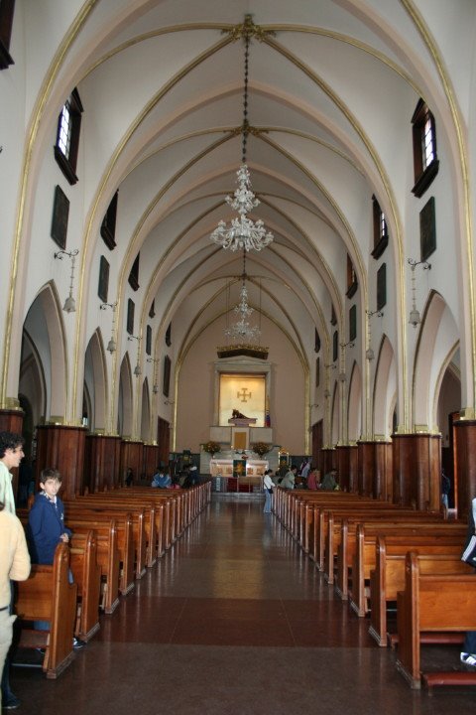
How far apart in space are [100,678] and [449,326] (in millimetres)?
12005

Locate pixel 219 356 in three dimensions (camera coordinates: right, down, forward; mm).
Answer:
(-1051, -85, 35438)

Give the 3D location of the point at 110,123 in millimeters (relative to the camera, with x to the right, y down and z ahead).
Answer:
(-3152, -5776, 15297)

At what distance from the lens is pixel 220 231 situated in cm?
1270

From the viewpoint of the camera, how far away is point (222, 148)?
1991cm

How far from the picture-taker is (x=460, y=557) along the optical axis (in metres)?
6.57

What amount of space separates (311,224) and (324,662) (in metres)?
19.7

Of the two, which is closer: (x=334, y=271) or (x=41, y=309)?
(x=41, y=309)

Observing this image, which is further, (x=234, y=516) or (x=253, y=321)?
(x=253, y=321)

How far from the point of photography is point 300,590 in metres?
8.80

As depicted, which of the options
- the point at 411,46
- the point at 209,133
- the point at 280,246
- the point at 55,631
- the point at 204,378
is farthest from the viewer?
the point at 204,378

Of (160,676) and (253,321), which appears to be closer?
(160,676)

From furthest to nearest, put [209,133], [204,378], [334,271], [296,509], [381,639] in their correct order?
[204,378], [334,271], [209,133], [296,509], [381,639]

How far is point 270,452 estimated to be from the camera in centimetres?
3309

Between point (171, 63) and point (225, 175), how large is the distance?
7137mm

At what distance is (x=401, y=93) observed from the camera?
48.5 feet

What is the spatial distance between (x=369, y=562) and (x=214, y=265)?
925 inches

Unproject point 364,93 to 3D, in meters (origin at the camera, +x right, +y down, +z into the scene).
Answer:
(3.09, -6.43, 15.11)

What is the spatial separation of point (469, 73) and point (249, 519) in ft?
41.6

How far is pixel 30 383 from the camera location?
80.7ft

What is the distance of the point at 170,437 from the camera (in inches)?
1363

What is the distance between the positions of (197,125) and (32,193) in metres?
8.49

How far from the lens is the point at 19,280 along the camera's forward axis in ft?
34.5
